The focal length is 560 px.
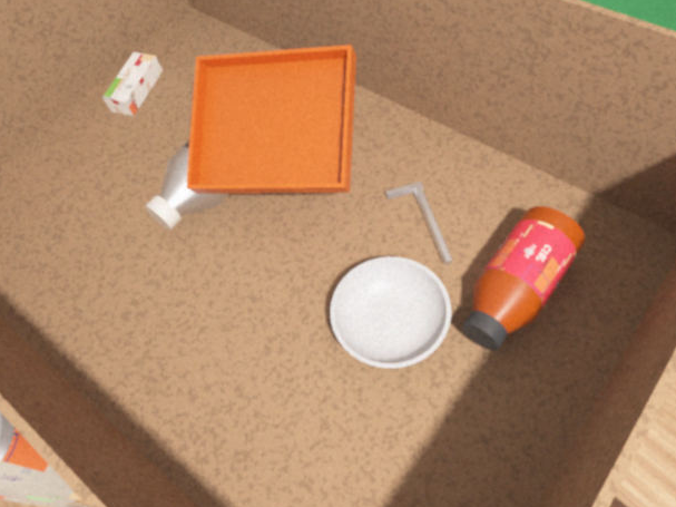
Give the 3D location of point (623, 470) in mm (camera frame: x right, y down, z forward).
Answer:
(115, 88, 226)

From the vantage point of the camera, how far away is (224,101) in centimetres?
47.6

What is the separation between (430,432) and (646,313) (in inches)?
7.30

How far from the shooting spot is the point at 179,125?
0.58 metres

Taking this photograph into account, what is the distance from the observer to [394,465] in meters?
0.39

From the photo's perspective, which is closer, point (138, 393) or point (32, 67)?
point (138, 393)

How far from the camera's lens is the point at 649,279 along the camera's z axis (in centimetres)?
43.9

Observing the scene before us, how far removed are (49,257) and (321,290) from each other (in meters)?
0.26

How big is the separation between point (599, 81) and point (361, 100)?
9.46 inches

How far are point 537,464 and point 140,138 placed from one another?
47.5 cm

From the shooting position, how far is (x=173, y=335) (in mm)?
464

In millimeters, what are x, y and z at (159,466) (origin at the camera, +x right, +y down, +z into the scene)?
(-132, 158, 413)

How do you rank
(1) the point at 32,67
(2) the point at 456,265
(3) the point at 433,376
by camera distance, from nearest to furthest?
(3) the point at 433,376
(2) the point at 456,265
(1) the point at 32,67

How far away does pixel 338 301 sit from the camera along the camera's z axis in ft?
1.44

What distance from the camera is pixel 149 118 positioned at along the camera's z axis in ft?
1.94

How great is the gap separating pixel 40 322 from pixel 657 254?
0.52 m

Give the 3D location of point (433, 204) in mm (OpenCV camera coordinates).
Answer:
(85, -44, 497)

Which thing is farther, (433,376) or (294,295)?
(294,295)

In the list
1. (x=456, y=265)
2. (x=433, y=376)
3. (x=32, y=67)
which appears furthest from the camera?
(x=32, y=67)

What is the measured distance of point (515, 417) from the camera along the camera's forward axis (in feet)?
1.31

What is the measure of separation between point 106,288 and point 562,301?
0.39 meters

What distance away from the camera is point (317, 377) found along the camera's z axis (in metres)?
0.43
